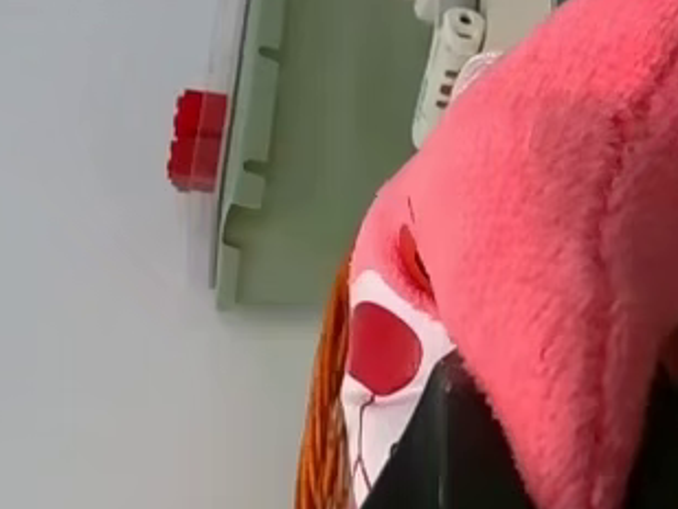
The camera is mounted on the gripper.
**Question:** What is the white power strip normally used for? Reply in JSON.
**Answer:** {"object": "white power strip", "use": "supplying electricity to several plugged-in devices"}

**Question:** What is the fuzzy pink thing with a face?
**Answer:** A plush toy

**Question:** Need the closer of the spot at pixel x=238, y=227 and the spot at pixel x=663, y=84 to the camera. Tell me briefly.
**Answer:** the spot at pixel x=663, y=84

**Question:** What is the distance between the camera and the pink toy at x=613, y=235? Tell me briefly.
**Answer:** That's 6.4 centimeters.

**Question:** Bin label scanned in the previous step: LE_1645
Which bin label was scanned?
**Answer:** LE_1645

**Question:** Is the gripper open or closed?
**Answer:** It can't be clearly told, because the pink plush fabric hides much of the gripper.

